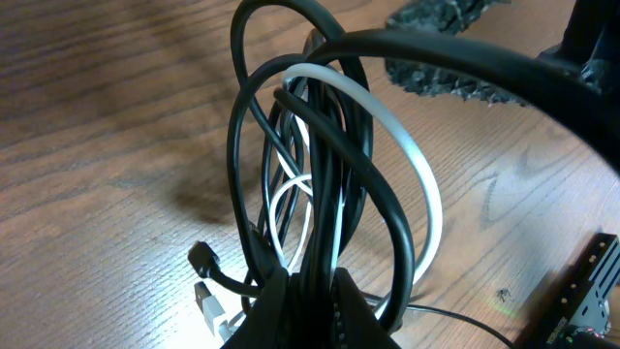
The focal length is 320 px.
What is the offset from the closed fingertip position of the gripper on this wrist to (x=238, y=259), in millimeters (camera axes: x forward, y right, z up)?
(130, -52, -27)

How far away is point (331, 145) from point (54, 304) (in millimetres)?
195

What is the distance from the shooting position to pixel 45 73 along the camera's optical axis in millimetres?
173

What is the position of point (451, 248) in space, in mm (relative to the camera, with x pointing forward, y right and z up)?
(328, 146, -77)

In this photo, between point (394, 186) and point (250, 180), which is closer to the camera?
point (250, 180)

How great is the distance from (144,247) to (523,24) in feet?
1.553

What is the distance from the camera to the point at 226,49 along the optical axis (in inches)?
8.63

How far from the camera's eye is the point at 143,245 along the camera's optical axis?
197 mm

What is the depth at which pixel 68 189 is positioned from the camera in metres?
0.179

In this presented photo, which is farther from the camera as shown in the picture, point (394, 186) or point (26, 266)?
point (394, 186)

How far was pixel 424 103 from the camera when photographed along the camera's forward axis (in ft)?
1.010

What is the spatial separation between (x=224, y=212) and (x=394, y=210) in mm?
161

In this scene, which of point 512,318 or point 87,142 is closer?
point 87,142

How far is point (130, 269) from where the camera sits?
0.634 feet

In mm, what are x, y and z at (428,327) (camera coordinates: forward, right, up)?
(313, 117, -152)

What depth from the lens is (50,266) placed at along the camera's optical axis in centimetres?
17.5

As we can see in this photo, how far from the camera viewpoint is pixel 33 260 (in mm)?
172

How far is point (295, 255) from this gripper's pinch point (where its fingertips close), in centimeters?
14.9

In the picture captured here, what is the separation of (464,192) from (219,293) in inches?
10.42

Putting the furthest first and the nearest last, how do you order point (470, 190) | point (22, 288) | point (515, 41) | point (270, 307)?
point (515, 41), point (470, 190), point (22, 288), point (270, 307)

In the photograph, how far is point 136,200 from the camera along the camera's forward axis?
195mm

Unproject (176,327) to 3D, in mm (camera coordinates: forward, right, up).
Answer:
(206, -89, -100)

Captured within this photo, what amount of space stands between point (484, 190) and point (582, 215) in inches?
9.20

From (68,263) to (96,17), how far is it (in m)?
0.144

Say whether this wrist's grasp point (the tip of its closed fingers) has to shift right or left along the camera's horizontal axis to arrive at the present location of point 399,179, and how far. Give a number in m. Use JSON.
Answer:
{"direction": "right", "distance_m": 0.082}

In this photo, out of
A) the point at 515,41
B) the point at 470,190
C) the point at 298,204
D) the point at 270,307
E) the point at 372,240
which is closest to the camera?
the point at 270,307

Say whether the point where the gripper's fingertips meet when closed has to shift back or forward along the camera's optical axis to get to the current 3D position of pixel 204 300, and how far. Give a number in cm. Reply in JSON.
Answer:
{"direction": "forward", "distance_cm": 10.5}
